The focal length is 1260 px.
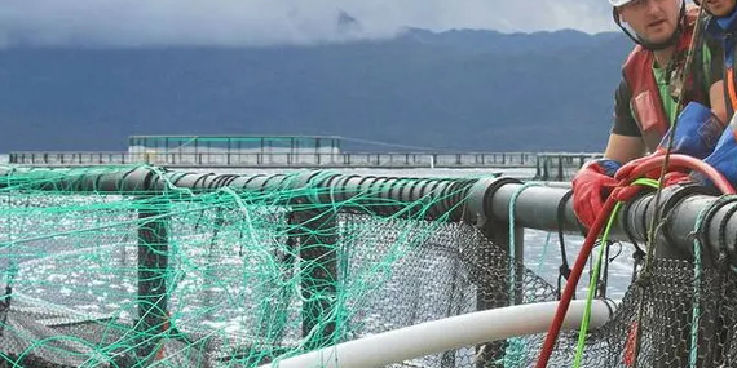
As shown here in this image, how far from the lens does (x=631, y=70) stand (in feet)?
16.3

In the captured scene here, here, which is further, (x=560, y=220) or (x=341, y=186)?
(x=341, y=186)

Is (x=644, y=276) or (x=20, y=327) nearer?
(x=644, y=276)

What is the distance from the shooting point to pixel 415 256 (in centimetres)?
468

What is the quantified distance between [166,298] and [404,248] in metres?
1.83

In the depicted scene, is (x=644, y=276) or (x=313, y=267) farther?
(x=313, y=267)

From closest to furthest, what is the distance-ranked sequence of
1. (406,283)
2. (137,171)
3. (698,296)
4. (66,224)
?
(698,296)
(406,283)
(137,171)
(66,224)

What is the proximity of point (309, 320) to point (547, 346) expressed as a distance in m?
2.31

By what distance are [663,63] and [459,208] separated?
3.31ft

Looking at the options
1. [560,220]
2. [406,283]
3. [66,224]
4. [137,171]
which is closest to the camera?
[560,220]

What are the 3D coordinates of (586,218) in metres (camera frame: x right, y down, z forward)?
(0.60, 0.10, 3.43)

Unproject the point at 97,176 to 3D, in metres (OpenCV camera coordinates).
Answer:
(-1.51, -0.04, 7.09)

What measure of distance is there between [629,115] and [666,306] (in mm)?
2319

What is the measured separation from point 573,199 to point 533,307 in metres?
0.34

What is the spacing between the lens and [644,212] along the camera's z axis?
310 cm

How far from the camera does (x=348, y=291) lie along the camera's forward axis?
15.7ft

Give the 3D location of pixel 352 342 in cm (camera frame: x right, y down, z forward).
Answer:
(-4, 41, 323)

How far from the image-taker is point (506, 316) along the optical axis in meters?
3.28

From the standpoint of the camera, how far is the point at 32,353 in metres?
6.87

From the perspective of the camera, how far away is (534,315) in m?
3.33

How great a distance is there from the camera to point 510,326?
328cm

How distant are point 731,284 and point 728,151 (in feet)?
3.12

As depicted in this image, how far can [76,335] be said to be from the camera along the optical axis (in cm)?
669
